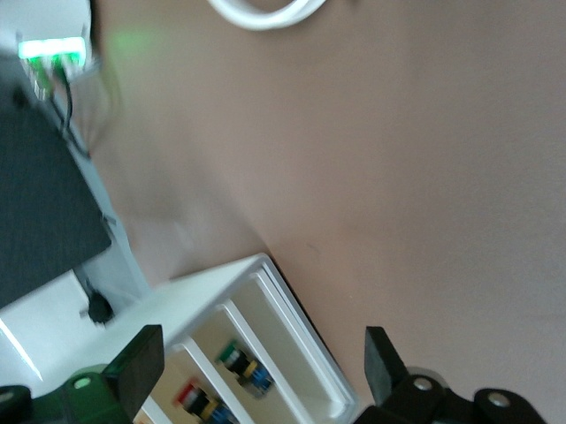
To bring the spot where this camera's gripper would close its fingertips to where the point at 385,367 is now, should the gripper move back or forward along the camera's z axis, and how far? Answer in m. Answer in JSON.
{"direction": "back", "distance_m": 0.046}

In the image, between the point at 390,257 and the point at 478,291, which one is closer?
the point at 478,291

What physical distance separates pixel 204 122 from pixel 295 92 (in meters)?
0.147

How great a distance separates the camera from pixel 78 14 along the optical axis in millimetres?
439

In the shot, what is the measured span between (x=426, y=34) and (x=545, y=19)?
2.72 inches

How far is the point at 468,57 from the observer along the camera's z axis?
0.239 m

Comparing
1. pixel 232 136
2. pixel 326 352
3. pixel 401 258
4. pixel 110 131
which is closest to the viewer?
pixel 401 258

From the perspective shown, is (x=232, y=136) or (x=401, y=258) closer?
(x=401, y=258)

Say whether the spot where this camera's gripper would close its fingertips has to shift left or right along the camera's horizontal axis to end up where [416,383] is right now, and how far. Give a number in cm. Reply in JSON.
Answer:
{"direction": "right", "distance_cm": 5.1}

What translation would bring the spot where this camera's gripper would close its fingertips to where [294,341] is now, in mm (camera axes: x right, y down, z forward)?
(22, 123, 339)

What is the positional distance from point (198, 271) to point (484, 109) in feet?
1.697

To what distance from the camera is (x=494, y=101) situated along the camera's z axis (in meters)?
0.242

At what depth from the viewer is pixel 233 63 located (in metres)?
0.362

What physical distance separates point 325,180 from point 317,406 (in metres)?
0.374

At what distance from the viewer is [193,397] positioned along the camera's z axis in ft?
1.355

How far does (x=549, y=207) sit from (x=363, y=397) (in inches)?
15.21

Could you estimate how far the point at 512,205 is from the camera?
267mm

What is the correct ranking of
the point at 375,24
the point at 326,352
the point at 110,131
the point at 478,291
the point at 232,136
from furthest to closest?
1. the point at 110,131
2. the point at 326,352
3. the point at 232,136
4. the point at 478,291
5. the point at 375,24

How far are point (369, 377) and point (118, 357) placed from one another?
0.099 metres

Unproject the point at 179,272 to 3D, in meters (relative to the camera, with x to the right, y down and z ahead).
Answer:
(-0.209, 0.112, 0.676)

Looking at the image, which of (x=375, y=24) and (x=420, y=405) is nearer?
(x=420, y=405)

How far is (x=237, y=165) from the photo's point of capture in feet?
1.420

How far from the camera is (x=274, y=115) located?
36.2cm

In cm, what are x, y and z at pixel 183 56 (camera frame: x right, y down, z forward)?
(-12.0, -18.7, 40.0)

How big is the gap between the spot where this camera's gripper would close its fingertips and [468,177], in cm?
21.6

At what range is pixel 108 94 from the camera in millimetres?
530

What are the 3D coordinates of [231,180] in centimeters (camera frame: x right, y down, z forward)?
(-7.2, -4.6, 45.3)
